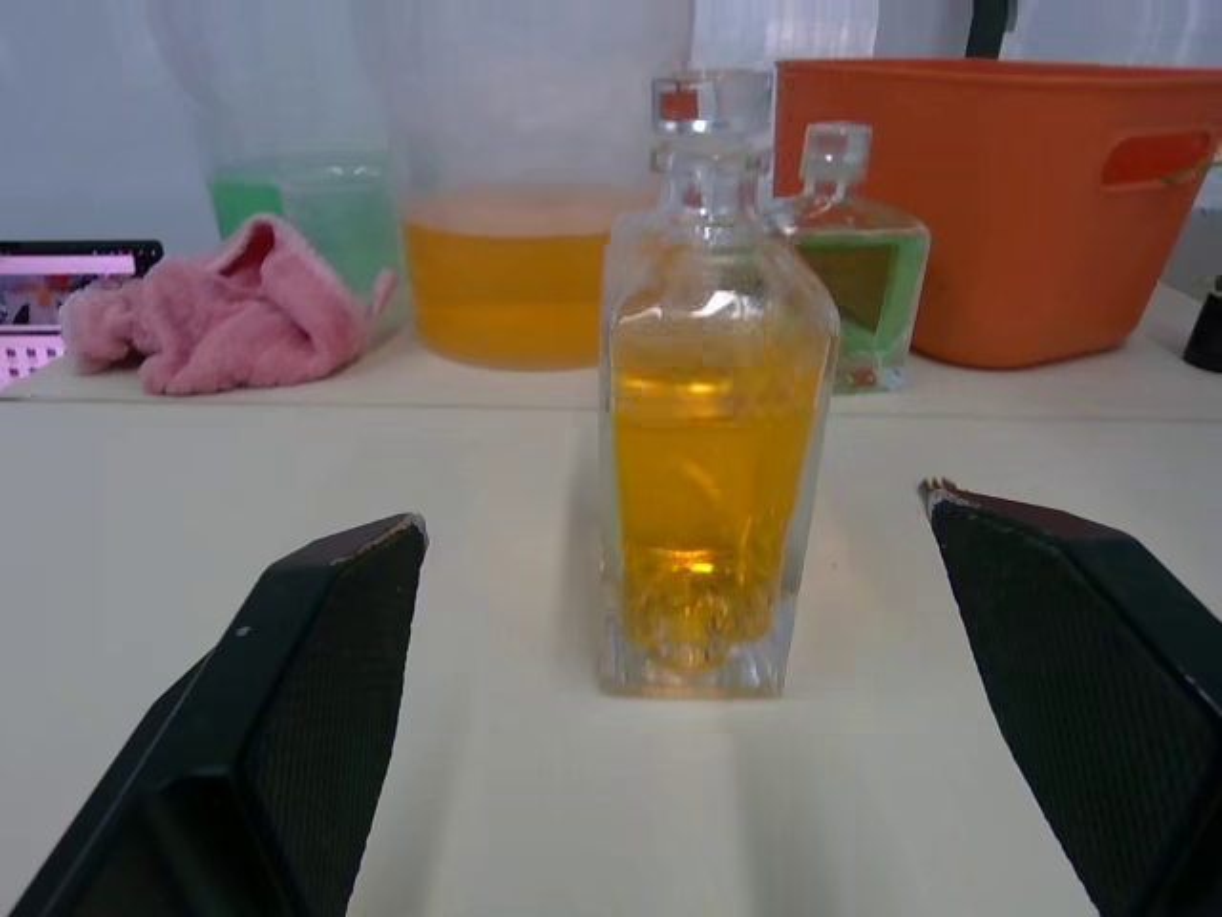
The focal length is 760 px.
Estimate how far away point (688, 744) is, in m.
0.196
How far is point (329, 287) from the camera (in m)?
0.408
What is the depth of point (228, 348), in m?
0.393
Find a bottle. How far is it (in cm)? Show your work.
Location: (713, 419)
Opposite edges: (600, 382), (831, 388)
Size in the image = sqrt((831 - 600)^2 + (388 - 382)^2) = 231 px
Real size ≈ 5.6 cm
Depth = focal length * real size / size in the image = 760 * 5.6 / 231 = 18.4 cm
